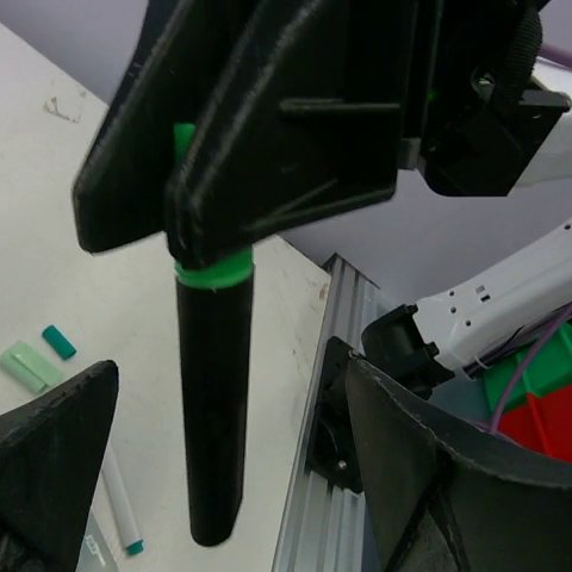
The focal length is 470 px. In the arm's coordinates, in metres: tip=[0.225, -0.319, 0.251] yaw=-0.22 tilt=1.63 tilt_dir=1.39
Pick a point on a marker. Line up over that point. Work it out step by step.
Marker: at (111, 473)
Going straight down, the gripper lands at: (41, 561)
Error right in the image ≈ 0.031 m
Error up in the image ≈ 0.063 m
Image right, in the arm's axes = (cos(yaw), sin(yaw)) = (cos(-0.22), sin(-0.22)) = (0.976, -0.218)
Image up, in the arm's axes = (-sin(yaw), cos(yaw)) = (0.218, 0.976)
Move = error right × image right + error up × image up = 0.031 × (0.976, -0.218) + 0.063 × (0.218, 0.976) = (0.044, 0.055) m
New position = tip + move = (0.225, -0.319) + (0.044, 0.055) = (0.269, -0.264) m
Length of the move = √(0.044² + 0.055²) = 0.070 m
Lined up already (within 0.02 m)? 0.070 ≥ 0.02, so no
